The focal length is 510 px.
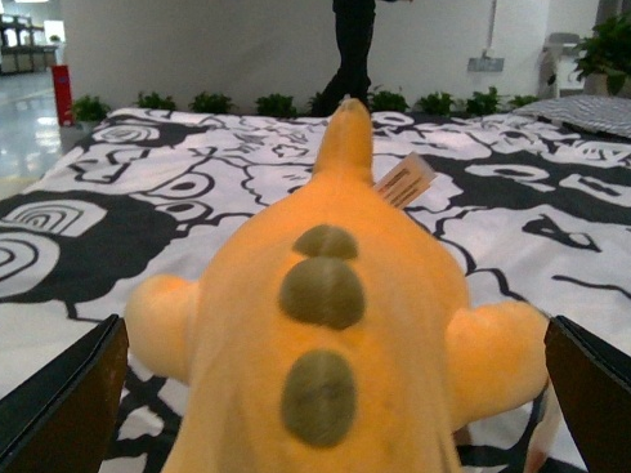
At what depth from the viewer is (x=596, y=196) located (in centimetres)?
68.8

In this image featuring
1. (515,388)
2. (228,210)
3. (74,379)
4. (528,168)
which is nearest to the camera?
(74,379)

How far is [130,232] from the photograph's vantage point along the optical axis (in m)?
0.518

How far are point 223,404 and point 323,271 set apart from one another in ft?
0.136

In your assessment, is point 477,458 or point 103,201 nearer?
point 477,458

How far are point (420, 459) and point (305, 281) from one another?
49 millimetres

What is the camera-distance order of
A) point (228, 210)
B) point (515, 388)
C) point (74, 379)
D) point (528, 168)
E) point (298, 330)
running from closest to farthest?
point (74, 379)
point (298, 330)
point (515, 388)
point (228, 210)
point (528, 168)

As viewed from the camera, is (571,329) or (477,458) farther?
(477,458)

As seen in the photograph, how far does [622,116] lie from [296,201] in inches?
51.74

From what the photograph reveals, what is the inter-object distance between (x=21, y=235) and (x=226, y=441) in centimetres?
44.0

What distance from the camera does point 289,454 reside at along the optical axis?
0.109 m

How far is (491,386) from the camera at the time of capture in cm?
19.9

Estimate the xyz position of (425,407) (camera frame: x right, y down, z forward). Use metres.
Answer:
(0.028, 0.043, 0.131)

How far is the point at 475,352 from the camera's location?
20.0 centimetres

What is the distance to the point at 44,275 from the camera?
402 millimetres

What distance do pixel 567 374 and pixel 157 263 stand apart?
1.301 ft

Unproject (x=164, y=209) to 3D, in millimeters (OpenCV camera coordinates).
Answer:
(-181, -32, 602)

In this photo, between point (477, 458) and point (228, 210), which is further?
point (228, 210)

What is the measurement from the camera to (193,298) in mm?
213

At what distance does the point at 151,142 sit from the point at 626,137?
3.230ft

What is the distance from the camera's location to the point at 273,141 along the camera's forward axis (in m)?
0.998

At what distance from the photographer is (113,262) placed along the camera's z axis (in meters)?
0.441

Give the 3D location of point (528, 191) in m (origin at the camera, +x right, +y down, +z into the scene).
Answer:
(0.286, -0.061, 0.700)
